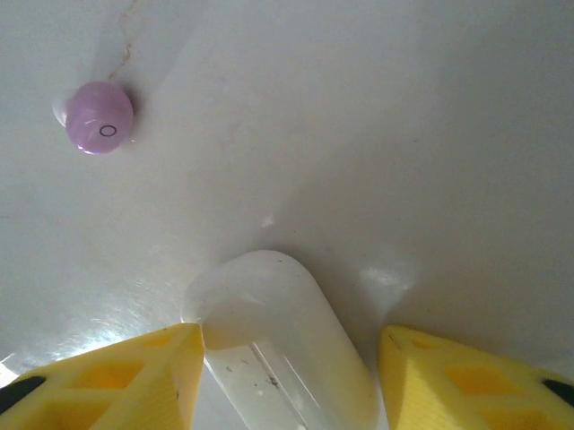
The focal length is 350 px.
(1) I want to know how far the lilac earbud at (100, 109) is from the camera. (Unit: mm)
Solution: 91 millimetres
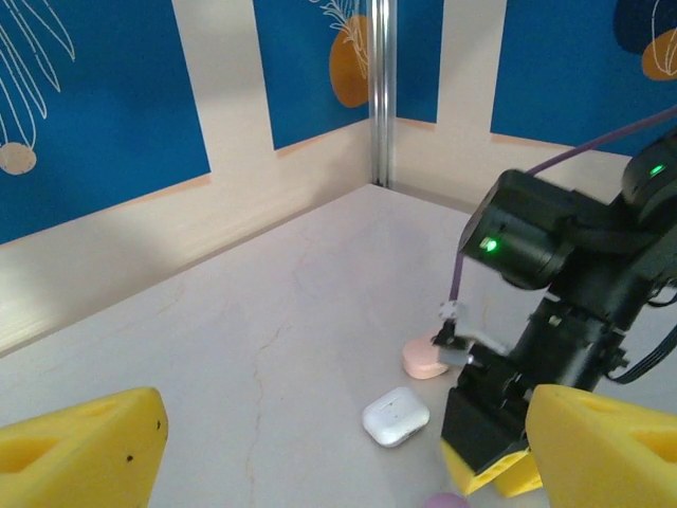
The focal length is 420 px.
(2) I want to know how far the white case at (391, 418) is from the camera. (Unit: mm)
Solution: 372 millimetres
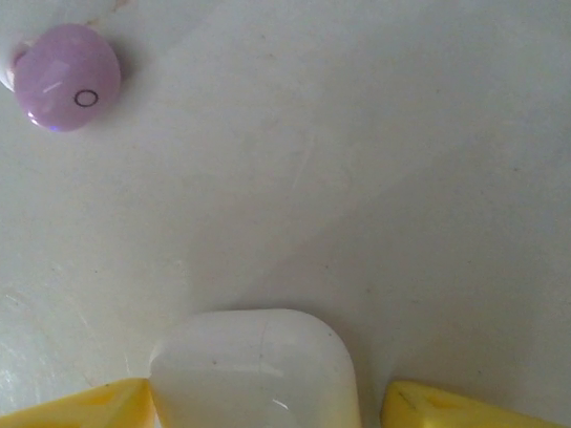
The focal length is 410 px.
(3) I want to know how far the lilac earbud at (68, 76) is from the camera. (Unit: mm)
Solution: 72 millimetres
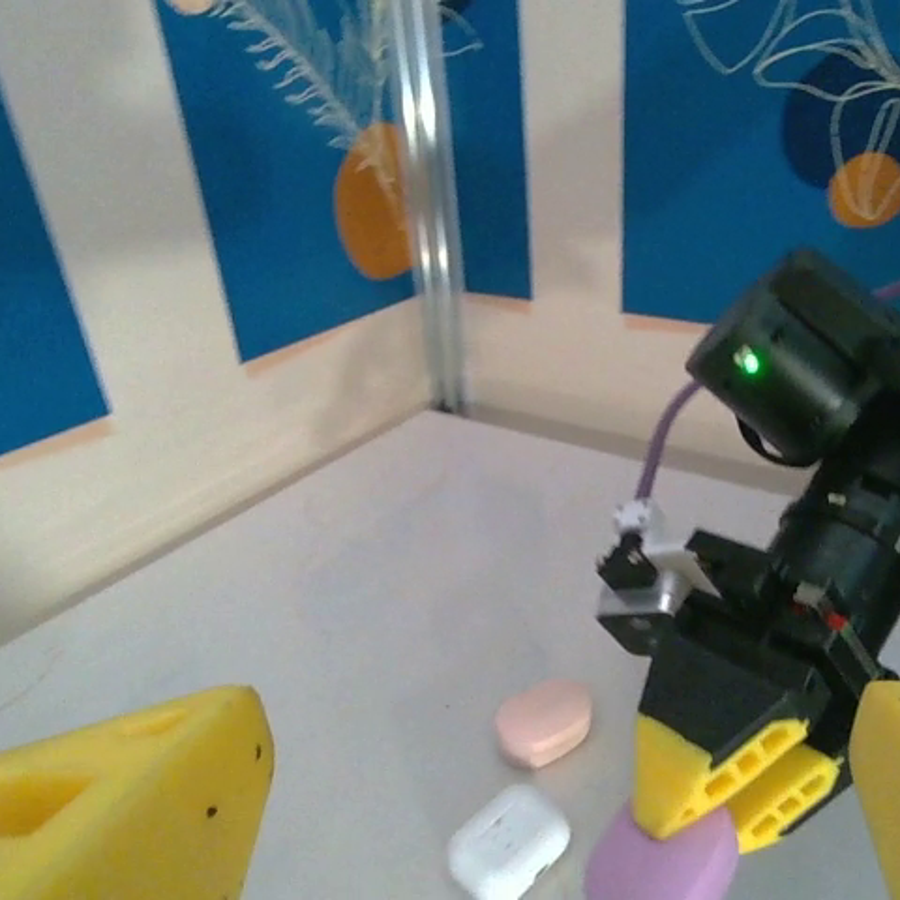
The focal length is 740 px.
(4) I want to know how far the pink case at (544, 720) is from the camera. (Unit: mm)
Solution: 426 millimetres
